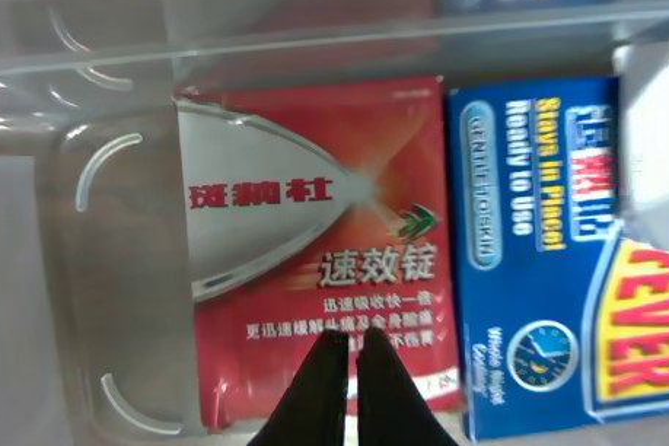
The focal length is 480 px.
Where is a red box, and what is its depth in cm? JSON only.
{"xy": [296, 213], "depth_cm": 11.9}
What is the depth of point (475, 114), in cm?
12.7
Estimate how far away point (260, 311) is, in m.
0.12
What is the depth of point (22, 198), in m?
0.15
